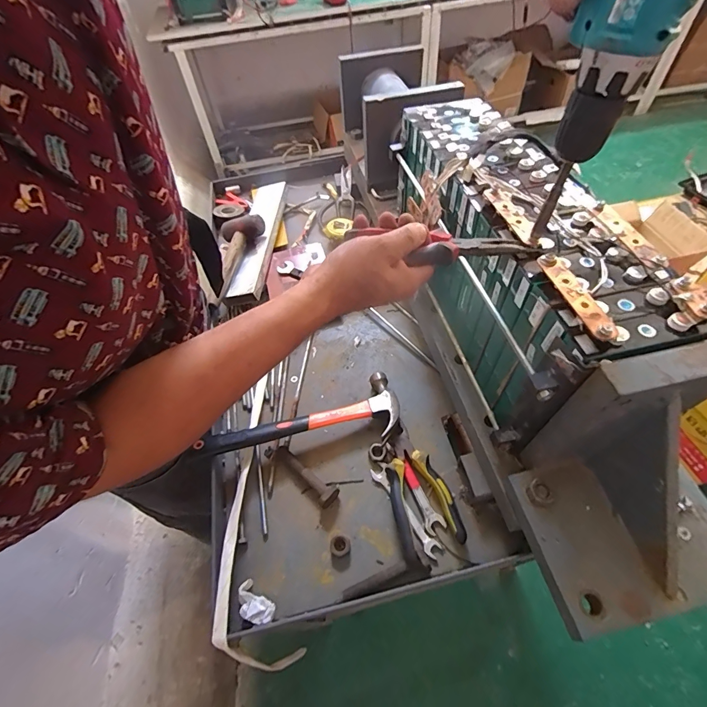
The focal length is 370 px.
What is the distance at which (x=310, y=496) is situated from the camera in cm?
54.4

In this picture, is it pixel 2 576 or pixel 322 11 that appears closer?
pixel 2 576

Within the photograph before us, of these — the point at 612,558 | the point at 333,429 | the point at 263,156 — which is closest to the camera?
the point at 612,558

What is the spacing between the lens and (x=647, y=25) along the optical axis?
0.238 meters

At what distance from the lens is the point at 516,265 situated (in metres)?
0.384

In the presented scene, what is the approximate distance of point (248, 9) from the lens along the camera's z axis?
1.820 metres

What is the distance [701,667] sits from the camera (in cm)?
87.8

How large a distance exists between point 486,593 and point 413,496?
0.729 meters

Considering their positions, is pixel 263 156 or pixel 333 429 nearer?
pixel 333 429

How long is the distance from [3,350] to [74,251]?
61 mm

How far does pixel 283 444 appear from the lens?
0.588m

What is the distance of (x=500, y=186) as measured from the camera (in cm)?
43.9

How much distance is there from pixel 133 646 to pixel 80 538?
11.54 inches

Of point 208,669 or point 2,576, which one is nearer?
point 2,576

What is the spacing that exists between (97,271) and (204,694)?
43.49 inches

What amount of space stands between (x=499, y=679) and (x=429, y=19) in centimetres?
262.7

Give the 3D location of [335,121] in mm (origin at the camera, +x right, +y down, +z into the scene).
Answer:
(-110, -1389, 2245)

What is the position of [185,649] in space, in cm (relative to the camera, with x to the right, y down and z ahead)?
(-40.5, 71.6, 88.5)

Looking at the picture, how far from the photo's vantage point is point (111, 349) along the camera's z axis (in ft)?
0.823

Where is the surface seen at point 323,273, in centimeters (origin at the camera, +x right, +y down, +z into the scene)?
(-2.6, -6.9, 31.9)

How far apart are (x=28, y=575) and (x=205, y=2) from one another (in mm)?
2246

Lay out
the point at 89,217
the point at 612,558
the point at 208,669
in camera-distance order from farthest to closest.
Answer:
the point at 208,669 → the point at 612,558 → the point at 89,217

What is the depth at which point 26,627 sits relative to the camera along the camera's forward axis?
0.663 metres
